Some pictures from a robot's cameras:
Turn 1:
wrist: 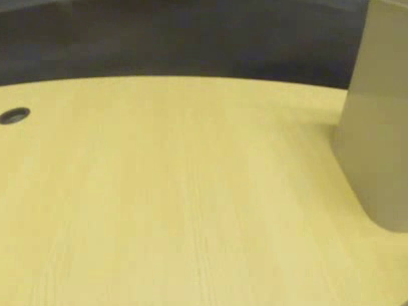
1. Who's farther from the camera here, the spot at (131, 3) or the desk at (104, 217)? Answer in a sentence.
I'd go with the spot at (131, 3).
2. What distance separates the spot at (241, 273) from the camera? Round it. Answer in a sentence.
I'd estimate 0.24 meters.
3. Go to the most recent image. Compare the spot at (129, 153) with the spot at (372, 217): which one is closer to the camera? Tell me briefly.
The spot at (372, 217), by the look of it.
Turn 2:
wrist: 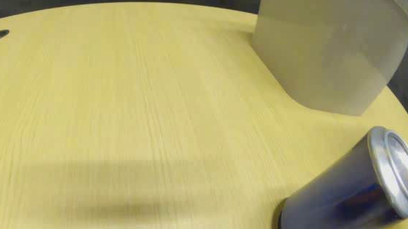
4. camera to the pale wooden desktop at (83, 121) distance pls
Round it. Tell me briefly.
0.20 meters, roughly.
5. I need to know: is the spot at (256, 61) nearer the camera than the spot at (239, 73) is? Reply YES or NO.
NO
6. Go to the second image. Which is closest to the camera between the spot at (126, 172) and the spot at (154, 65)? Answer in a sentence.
The closer one is the spot at (126, 172).
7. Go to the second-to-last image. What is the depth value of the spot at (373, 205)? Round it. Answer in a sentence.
The spot at (373, 205) sits about 0.32 meters away.
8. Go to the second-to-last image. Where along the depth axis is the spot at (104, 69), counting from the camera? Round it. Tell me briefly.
0.63 meters or so.
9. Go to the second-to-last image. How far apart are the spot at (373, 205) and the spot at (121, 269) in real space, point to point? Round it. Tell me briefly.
roughly 0.27 meters
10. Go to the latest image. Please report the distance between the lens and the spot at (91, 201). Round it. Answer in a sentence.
That's 0.14 meters.
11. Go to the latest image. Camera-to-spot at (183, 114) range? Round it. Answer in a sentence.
The spot at (183, 114) sits about 0.24 meters away.
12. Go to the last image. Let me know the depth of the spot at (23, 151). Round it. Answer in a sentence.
It's roughly 0.15 meters from the lens.
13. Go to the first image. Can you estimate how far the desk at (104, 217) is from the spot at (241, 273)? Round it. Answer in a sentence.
I'd say 0.14 meters.
